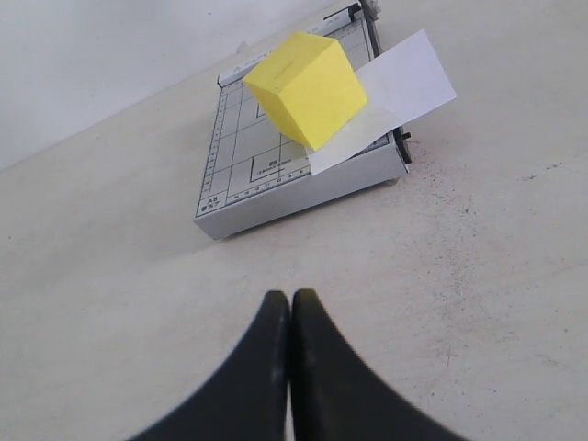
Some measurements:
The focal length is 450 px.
est. distance the surface at x=126, y=283 to the surface at x=205, y=342 ... 5.5 inches
measured distance the surface at x=451, y=198 to the surface at x=373, y=146 ... 2.6 inches
farther of the surface at x=448, y=192 and the surface at x=67, y=56 ... the surface at x=67, y=56
the surface at x=451, y=198 depth estimate ... 12.4 inches
estimated 3D distance, the surface at x=448, y=192 to the surface at x=67, y=56 ... 23.6 inches
